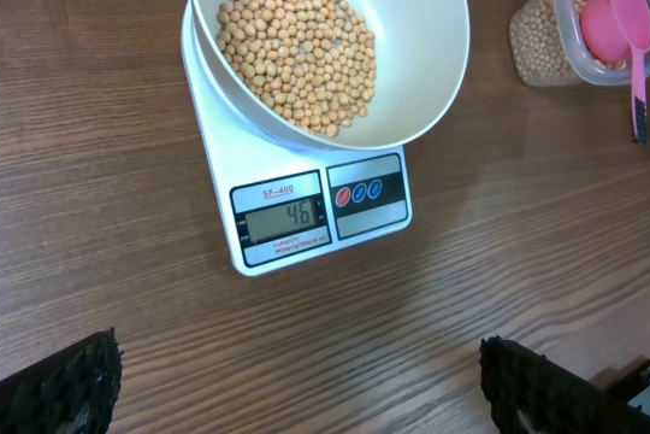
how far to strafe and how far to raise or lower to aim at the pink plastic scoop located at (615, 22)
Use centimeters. right: 28.3 and up: 7.7
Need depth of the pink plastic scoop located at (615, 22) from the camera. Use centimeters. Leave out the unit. 35.9
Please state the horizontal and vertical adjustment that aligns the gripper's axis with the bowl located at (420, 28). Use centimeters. right: 7.4 and up: 7.1
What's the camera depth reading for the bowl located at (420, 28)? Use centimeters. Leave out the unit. 26.0
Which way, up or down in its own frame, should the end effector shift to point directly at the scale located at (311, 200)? down
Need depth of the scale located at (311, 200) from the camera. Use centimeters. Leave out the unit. 27.7
